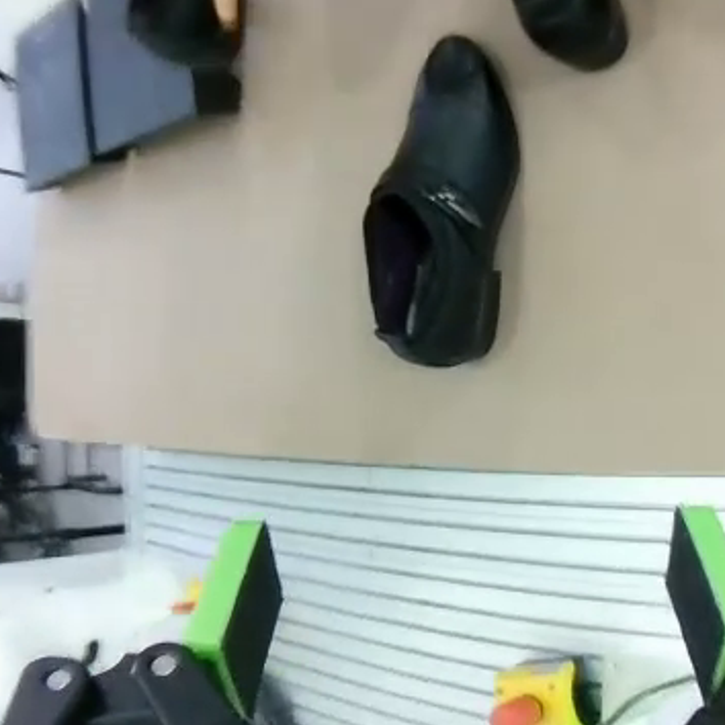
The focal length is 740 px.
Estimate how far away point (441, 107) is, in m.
0.57
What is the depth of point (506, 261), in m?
0.58
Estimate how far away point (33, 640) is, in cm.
76.7
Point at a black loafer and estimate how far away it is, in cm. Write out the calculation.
Pixel: (435, 211)
Endpoints: (374, 191), (505, 210)
Size in the image = sqrt((505 - 374)^2 + (210 - 191)^2) = 132 px
True size ≈ 10.1 cm
Depth = focal length * true size / size in the image = 740 * 10.1 / 132 = 56.6 cm
